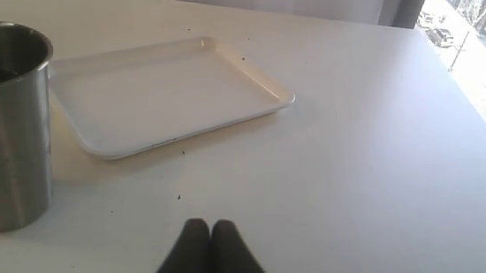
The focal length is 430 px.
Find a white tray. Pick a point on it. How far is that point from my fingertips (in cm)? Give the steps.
Where the fingertips would meet: pixel (211, 269), depth ≈ 12.0 cm
White tray: pixel (129, 101), depth ≈ 45.8 cm
Forward = object depth − fingertip depth = 45.8 − 12.0 = 33.8 cm
Right of the fingertips ≈ -8.2 cm
Down from the fingertips ≈ -8.2 cm
Straight-line distance = √(forward² + right² + down²) = √(33.8² + (-8.2)² + (-8.2)²) = 35.7 cm
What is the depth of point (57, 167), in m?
0.37
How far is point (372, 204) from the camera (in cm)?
36.4
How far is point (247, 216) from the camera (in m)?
0.34
